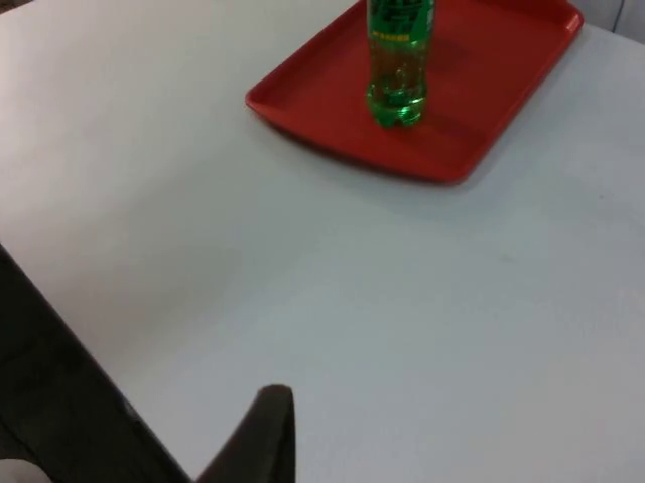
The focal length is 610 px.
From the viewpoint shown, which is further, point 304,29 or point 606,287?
point 304,29

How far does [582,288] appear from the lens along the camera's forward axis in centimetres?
48.9

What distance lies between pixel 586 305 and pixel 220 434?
0.292 m

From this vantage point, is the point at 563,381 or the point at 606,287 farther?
the point at 606,287

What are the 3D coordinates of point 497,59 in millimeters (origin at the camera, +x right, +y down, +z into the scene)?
(197, -224, 694)

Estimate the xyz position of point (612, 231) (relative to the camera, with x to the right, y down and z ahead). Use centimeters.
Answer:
(24.6, -2.3, 52.5)

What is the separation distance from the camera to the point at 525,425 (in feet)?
1.369

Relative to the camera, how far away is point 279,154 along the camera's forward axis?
61.8 centimetres

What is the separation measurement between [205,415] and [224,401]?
1.6 centimetres

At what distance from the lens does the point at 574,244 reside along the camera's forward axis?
0.519 meters

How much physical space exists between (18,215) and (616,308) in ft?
1.724

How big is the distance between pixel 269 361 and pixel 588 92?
452 millimetres

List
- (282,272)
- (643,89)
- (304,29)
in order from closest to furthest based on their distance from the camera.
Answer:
(282,272) → (643,89) → (304,29)

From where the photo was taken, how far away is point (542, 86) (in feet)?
2.185

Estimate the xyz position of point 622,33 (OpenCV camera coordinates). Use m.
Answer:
(0.361, -0.272, 0.744)

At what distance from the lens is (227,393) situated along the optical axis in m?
0.444

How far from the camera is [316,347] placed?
466mm

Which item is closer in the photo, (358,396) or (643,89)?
(358,396)

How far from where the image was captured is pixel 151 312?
1.630ft

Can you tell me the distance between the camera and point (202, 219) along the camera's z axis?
0.563 m

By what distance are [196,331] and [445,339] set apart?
0.633 ft

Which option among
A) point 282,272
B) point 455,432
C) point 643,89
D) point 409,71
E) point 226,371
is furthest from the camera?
point 643,89

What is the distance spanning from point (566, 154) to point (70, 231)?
0.470 metres
